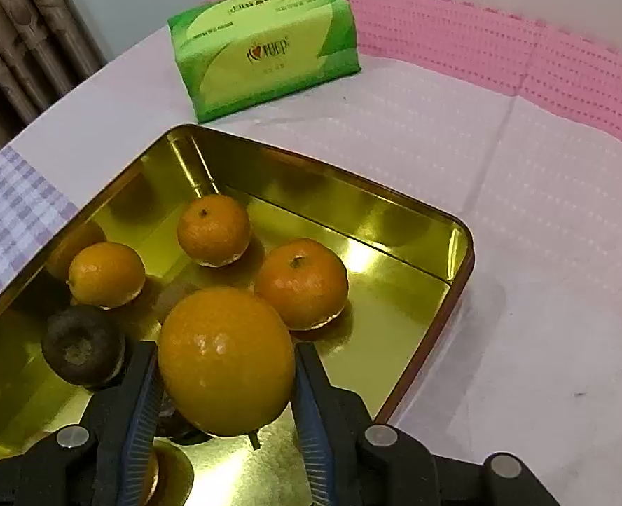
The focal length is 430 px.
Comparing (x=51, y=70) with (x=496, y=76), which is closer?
(x=496, y=76)

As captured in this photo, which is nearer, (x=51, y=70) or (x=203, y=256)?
(x=203, y=256)

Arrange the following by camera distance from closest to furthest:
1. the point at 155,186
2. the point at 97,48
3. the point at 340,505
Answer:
the point at 340,505 → the point at 155,186 → the point at 97,48

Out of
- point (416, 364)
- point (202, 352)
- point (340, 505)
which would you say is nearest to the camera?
point (340, 505)

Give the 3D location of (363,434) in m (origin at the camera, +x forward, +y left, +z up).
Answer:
(0.082, -0.012, -0.036)

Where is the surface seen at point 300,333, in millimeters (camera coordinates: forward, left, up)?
(195, 4, -37)

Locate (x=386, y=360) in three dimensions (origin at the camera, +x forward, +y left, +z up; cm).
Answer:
(18.3, -3.4, -4.6)

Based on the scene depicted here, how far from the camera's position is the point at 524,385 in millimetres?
165

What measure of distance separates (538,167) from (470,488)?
0.703ft

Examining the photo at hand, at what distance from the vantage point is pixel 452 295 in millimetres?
145

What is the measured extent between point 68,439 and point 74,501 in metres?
0.015

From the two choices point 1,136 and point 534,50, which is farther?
point 1,136

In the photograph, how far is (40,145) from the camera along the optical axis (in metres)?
0.346

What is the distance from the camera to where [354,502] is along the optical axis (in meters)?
0.068

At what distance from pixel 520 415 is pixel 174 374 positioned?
0.140 meters

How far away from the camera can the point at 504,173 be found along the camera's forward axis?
234mm

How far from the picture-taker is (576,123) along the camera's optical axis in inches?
9.77

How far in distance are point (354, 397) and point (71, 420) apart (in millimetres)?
163

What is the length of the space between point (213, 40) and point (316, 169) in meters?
0.147

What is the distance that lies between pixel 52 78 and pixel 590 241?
1175 mm

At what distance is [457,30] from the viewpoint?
0.338 m

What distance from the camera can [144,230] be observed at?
238mm

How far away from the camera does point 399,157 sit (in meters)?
0.254
